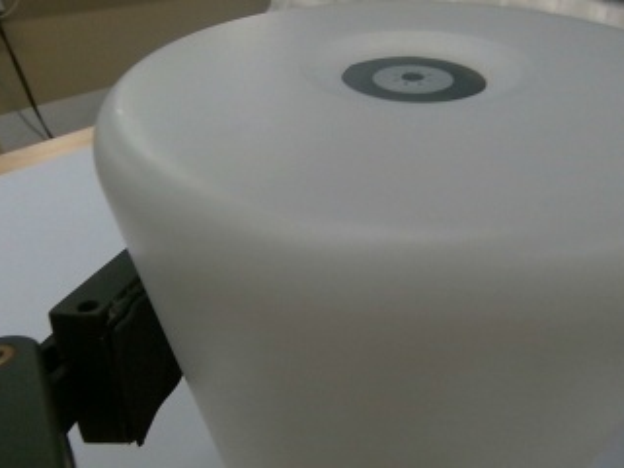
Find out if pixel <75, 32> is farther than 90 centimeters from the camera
yep

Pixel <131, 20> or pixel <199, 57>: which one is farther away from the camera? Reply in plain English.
Pixel <131, 20> is more distant.

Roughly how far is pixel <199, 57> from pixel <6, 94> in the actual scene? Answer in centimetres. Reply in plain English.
Looks like 159.5 centimeters.

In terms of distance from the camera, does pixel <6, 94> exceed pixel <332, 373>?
yep

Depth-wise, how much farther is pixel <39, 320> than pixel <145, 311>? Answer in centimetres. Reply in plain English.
14.0 centimeters behind.

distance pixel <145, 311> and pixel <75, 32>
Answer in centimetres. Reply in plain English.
They're about 159.6 centimeters apart.

